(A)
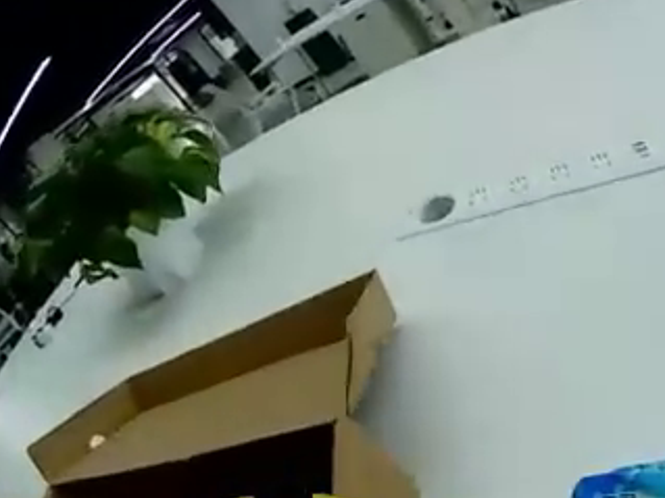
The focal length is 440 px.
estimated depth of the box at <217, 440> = 22.2 centimetres
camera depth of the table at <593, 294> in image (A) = 25.3 centimetres
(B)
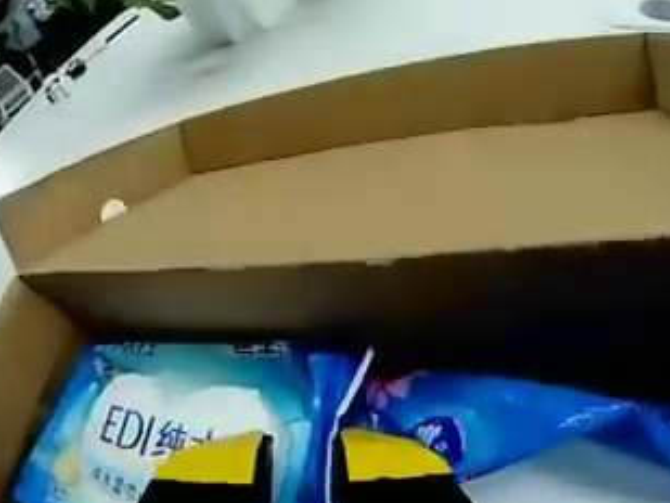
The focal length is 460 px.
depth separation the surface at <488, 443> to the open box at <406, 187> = 5.6 centimetres
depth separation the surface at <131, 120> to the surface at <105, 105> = 11.2 centimetres
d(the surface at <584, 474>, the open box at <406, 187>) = 11.6 centimetres
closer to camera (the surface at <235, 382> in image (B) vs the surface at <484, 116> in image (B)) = the surface at <235, 382> in image (B)
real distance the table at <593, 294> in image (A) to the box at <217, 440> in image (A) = 25.2 centimetres
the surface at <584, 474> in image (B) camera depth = 12.3 centimetres
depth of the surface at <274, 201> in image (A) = 69.5 centimetres
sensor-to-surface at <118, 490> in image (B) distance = 14.7 centimetres
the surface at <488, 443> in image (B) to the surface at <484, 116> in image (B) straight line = 17.0 centimetres
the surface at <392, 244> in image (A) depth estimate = 42.4 centimetres
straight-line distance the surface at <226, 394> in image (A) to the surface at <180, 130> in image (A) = 45.5 centimetres
